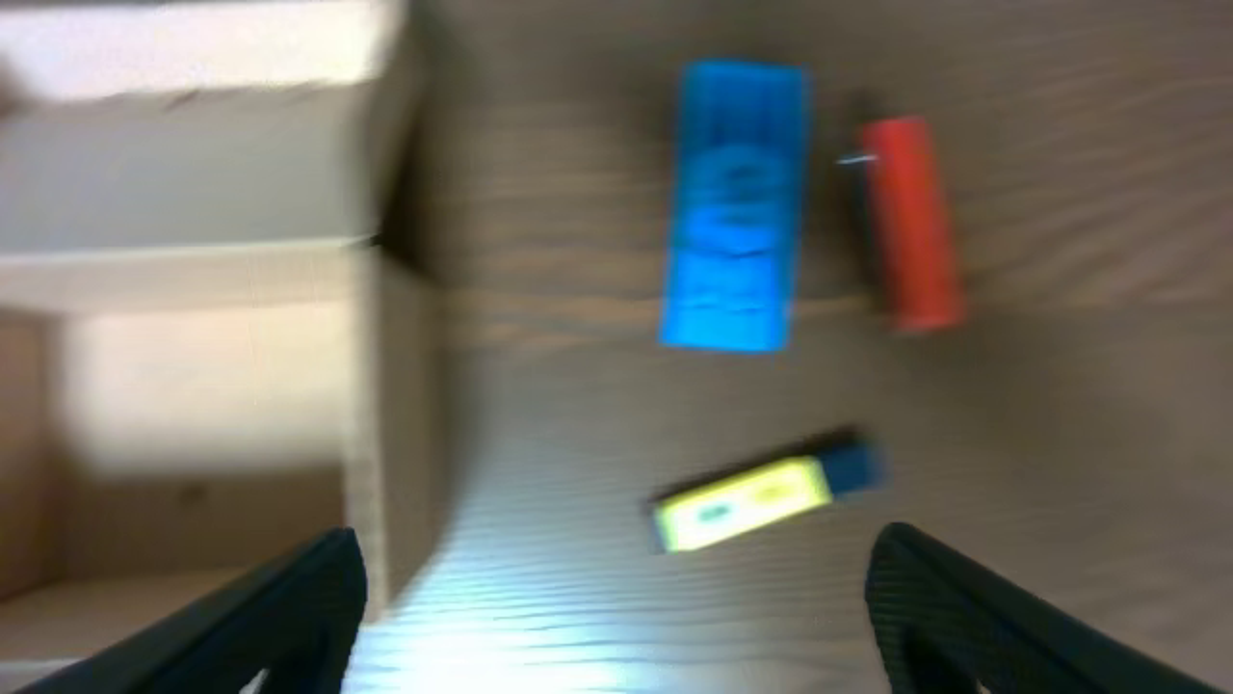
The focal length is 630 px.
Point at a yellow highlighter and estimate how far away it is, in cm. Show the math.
Pixel: (708, 511)
Opposite edges: (657, 530), (869, 454)
Apparent size = √((869 − 657)² + (530 − 454)²) = 225 px
True size ≈ 11.1 cm
Depth = focal length × true size ÷ apparent size = 630 × 11.1 ÷ 225 = 31.1 cm
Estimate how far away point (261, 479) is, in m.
0.308
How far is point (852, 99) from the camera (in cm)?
33.4
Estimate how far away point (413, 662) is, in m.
0.307
